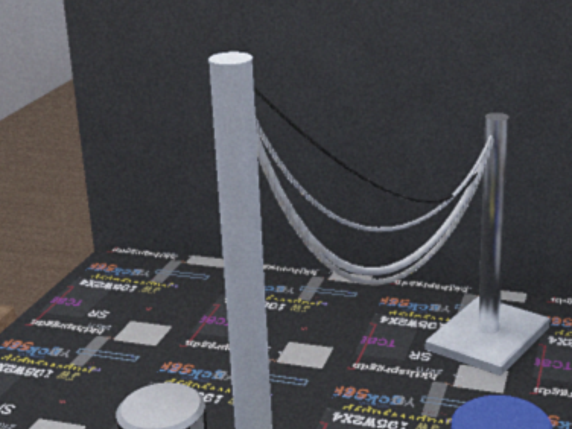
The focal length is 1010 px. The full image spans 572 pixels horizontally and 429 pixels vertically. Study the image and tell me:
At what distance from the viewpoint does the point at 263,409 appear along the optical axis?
0.795 m

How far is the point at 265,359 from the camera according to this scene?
78.1 centimetres

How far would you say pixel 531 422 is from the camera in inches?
31.00

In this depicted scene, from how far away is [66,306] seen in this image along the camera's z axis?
4.169 ft

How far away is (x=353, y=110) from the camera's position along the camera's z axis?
121.7 cm

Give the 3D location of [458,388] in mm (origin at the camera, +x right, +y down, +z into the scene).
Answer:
(183, 185, 1063)

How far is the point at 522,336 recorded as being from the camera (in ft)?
3.675

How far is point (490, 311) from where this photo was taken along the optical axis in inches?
44.01

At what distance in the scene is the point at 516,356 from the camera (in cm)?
110.0

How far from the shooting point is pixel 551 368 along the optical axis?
1.086 metres
